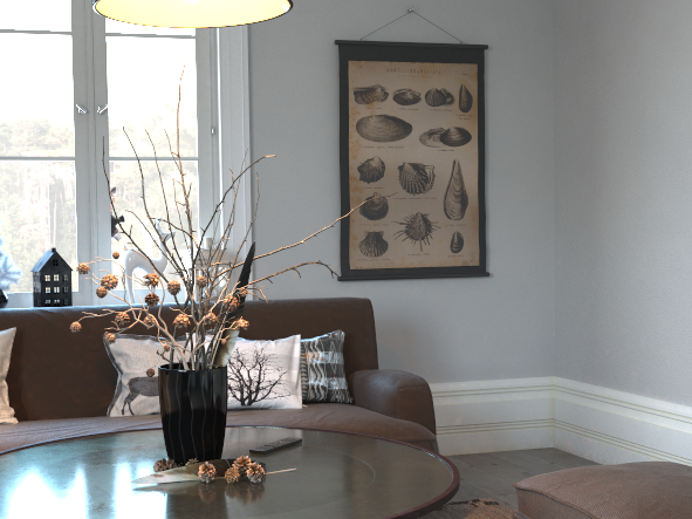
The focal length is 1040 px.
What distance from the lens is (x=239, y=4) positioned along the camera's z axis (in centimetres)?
280

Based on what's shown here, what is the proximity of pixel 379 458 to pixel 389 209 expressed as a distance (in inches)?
93.5

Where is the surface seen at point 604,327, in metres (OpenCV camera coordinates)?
(1.21, 0.32, 4.99)

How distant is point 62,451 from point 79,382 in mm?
1070

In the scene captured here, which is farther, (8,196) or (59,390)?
(8,196)

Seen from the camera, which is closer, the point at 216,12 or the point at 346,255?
the point at 216,12

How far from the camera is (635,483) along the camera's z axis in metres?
2.70

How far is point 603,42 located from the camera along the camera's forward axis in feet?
16.3

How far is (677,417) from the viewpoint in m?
4.46

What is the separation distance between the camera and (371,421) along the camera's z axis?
12.2ft

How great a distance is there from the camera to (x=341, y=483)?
8.21ft

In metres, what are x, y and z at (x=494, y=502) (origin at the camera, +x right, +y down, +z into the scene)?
(0.59, 0.97, 4.20)

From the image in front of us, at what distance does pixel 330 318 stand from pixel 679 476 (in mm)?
1838

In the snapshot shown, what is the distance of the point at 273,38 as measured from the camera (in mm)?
4857

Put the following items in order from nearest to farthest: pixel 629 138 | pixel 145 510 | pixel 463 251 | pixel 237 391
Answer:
pixel 145 510 → pixel 237 391 → pixel 629 138 → pixel 463 251

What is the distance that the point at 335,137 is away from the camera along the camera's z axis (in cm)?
497

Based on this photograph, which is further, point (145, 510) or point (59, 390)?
point (59, 390)

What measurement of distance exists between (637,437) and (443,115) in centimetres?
174

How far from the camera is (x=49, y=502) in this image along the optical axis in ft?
7.60

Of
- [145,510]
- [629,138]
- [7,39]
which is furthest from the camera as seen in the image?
[629,138]

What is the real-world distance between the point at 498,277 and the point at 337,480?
2.89 m

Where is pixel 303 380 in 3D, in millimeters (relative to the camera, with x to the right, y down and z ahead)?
(-165, 470, 4035)

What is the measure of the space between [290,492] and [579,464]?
2840 millimetres
